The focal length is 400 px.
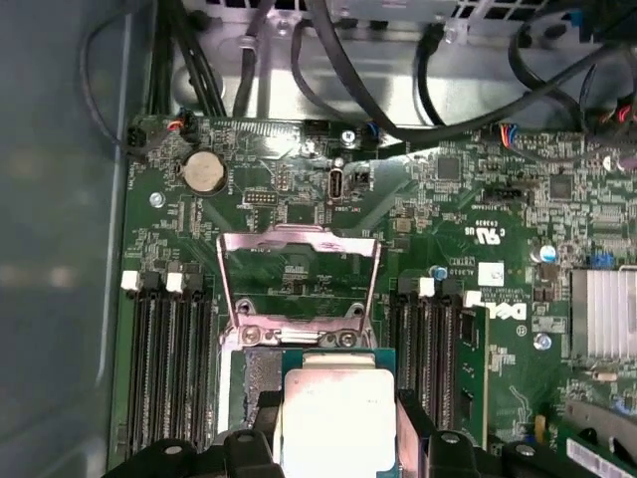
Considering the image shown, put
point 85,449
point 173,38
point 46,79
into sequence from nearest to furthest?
point 46,79, point 85,449, point 173,38

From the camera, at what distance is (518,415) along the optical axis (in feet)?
0.633

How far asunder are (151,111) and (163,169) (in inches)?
1.58

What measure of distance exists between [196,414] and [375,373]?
0.312 ft

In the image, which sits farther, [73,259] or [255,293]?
[255,293]

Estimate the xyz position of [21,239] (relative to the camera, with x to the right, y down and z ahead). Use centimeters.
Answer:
(-10.0, -0.1, 13.2)

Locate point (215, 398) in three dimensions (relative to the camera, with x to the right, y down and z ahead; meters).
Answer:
(-0.049, 0.075, 0.191)

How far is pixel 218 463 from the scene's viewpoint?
3.92 inches

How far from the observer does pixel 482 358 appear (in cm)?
16.5

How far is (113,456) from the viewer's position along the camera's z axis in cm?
18.8

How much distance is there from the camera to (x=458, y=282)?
19.6cm

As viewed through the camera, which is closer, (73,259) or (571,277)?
(73,259)

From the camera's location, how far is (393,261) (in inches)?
7.76

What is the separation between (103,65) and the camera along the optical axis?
17.6 centimetres

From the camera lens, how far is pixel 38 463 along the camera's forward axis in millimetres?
145

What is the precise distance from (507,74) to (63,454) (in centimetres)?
28.2

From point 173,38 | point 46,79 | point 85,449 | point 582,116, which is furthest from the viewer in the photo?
point 173,38

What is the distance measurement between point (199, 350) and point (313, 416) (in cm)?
7.2

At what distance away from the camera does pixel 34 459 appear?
0.143m

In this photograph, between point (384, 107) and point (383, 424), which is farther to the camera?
point (384, 107)

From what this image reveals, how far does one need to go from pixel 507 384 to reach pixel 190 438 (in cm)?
15.7

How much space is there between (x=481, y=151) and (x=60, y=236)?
19.6 cm

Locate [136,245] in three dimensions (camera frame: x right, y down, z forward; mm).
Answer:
(-90, 1, 197)
